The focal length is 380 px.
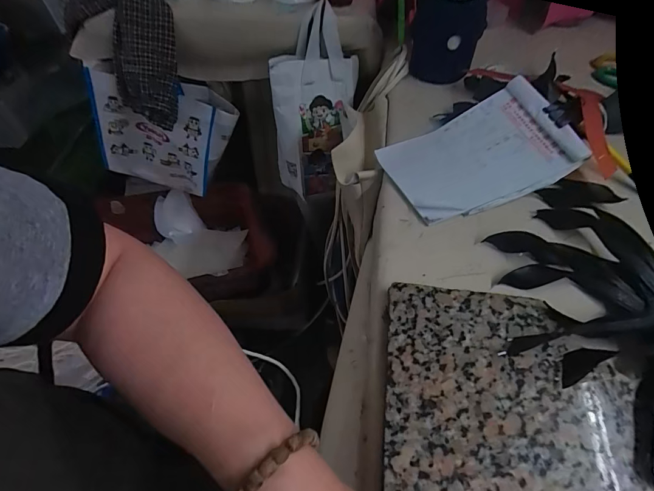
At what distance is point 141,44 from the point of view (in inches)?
22.58

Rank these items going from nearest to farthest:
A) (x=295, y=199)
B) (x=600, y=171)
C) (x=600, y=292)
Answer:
(x=600, y=292), (x=600, y=171), (x=295, y=199)

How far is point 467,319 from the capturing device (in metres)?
0.322

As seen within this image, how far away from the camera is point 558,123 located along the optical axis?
454 millimetres

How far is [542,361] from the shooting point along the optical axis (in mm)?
298

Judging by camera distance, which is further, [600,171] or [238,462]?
[600,171]

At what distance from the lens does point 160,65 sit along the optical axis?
588 millimetres

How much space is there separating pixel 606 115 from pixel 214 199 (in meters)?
0.855

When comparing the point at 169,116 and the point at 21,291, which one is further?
the point at 169,116

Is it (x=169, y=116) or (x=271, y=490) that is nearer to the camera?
(x=271, y=490)

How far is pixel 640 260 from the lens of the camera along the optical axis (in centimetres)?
36.5

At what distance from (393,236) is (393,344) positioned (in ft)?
0.428

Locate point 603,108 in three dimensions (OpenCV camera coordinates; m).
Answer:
(0.363, -0.179, 0.494)

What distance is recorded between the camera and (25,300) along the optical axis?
20.1 cm

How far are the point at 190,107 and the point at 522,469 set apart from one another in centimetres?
69.8

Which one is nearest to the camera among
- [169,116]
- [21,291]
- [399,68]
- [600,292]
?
[21,291]

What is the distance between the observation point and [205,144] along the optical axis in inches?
29.83

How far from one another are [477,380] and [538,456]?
59 millimetres

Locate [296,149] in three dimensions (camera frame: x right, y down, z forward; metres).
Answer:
(-0.058, -0.180, 0.711)

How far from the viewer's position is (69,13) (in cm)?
62.2

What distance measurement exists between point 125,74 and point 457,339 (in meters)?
0.659

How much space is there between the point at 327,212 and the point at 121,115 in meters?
0.502

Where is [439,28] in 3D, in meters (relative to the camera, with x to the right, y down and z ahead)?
(0.158, -0.305, 0.530)
